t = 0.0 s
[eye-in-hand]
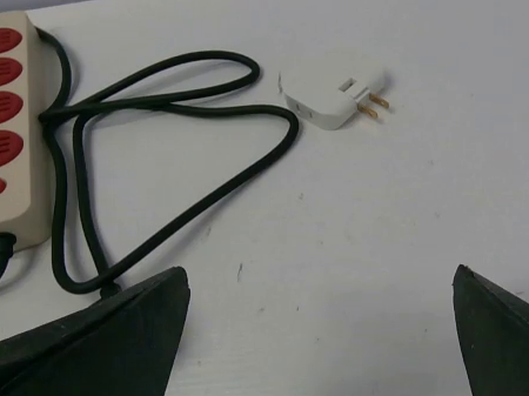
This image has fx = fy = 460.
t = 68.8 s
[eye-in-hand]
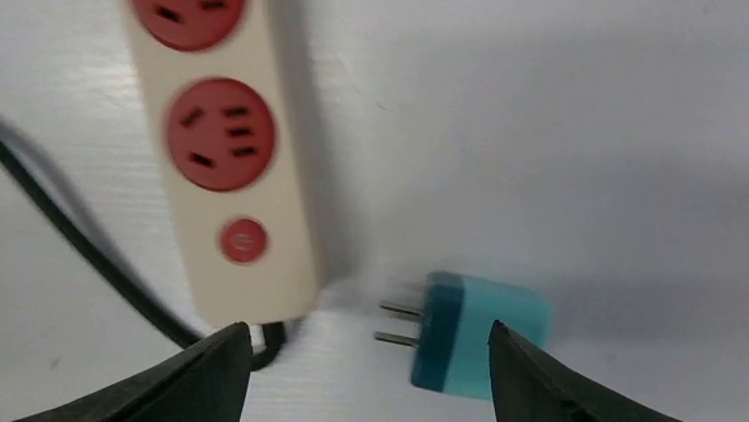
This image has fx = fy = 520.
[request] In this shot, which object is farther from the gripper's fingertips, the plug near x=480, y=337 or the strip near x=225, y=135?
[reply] the strip
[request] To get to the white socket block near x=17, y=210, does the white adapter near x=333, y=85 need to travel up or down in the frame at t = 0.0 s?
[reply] down
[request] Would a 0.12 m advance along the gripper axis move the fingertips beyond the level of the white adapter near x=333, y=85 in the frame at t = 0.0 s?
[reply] no
